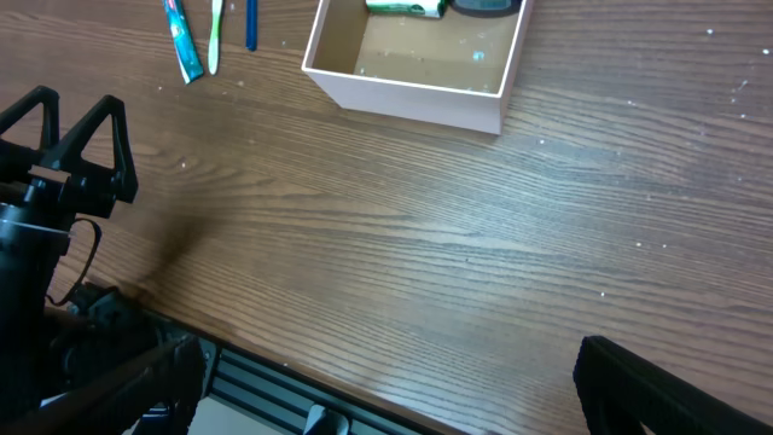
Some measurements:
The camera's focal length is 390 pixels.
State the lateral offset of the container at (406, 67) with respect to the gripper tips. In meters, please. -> right: 0.024 meters
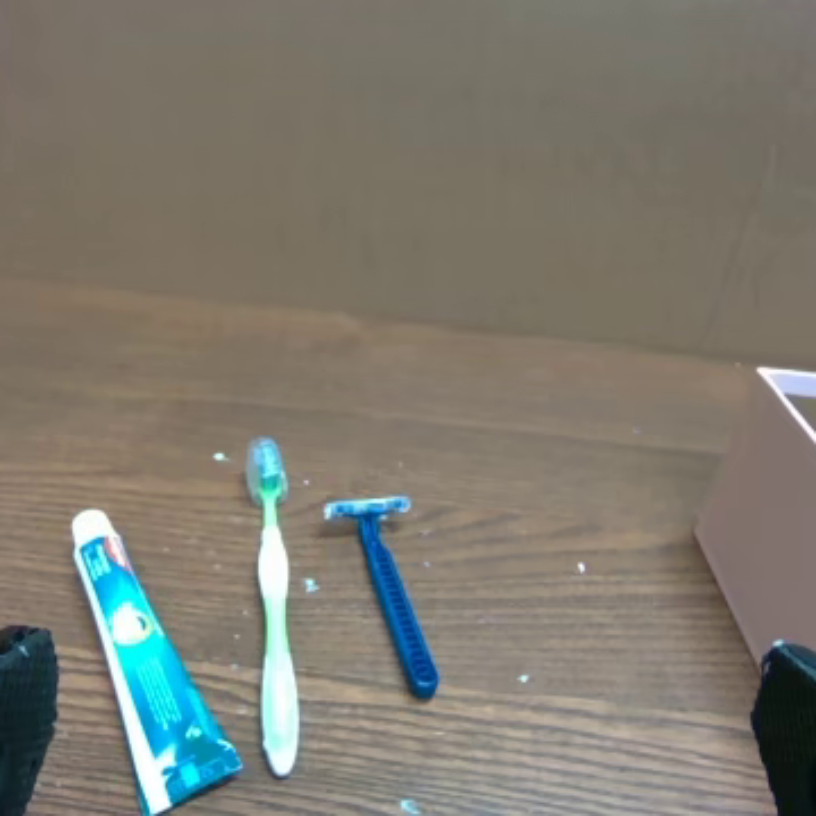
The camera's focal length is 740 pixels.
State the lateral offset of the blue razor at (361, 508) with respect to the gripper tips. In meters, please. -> left: 0.020 meters
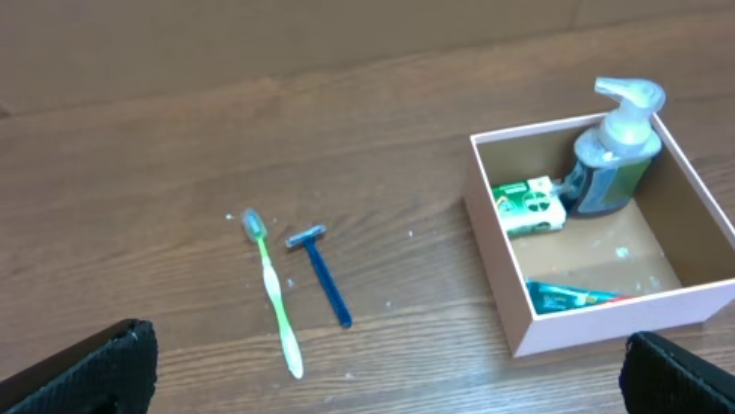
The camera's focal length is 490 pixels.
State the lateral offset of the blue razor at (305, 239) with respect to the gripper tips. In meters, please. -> left: 0.086 meters
